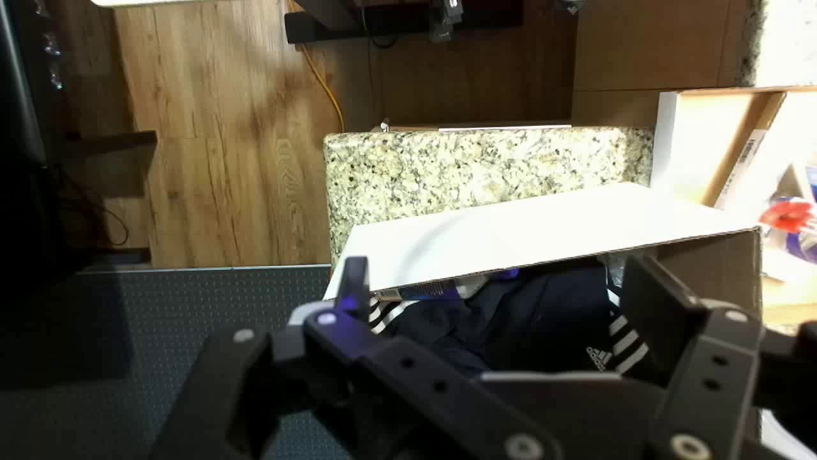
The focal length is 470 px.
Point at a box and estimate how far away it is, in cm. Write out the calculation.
Location: (549, 229)
Edge pixels: (353, 228), (759, 252)
Size in pixels = √((759 - 353)² + (252 - 228)²) = 407 px
Real size ≈ 45.2 cm
Distance from the camera = focal length × real size / size in pixels = 470 × 45.2 / 407 = 52.2 cm
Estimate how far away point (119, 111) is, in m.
1.463
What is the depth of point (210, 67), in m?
1.431
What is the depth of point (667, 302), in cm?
13.4
